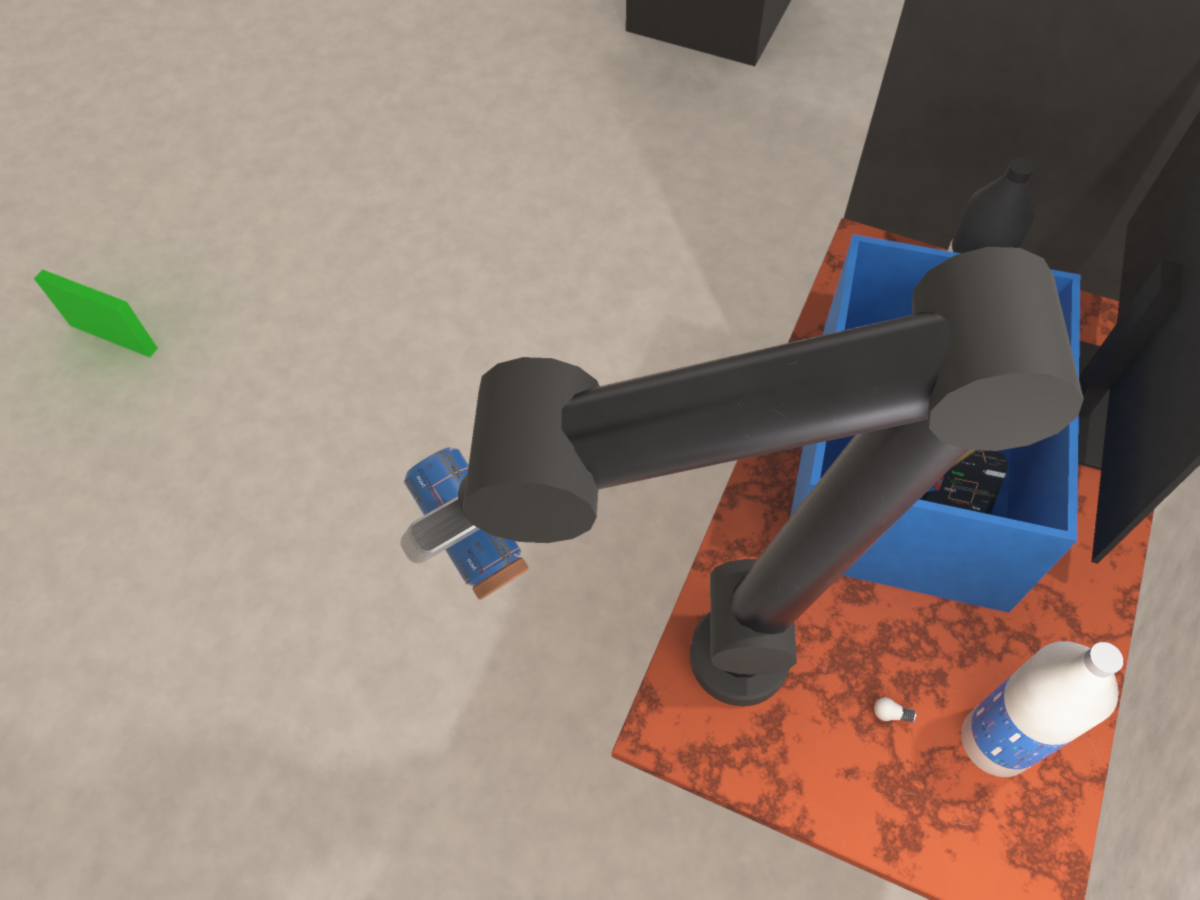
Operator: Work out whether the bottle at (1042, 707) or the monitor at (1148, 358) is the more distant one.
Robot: the monitor
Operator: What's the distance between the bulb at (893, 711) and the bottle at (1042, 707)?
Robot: 0.23 metres
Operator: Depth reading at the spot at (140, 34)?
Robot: 3.35 metres
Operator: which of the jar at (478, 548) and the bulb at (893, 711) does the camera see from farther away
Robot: the bulb
